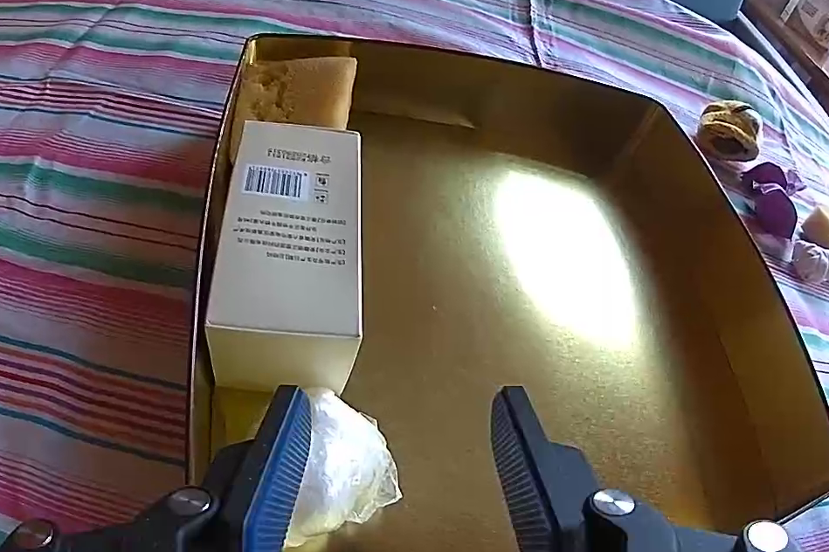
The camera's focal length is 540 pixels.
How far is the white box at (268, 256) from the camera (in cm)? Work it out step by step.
Physical span ≈ 4.8 cm
Edges: (218, 252), (359, 264)
Apparent span = √((359 - 218)² + (264 - 252)²) = 142 px
Depth = focal length × physical span / apparent span = 540 × 4.8 / 142 = 18.3 cm
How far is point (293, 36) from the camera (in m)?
0.273
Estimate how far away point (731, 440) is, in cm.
23.5
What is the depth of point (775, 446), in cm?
22.1
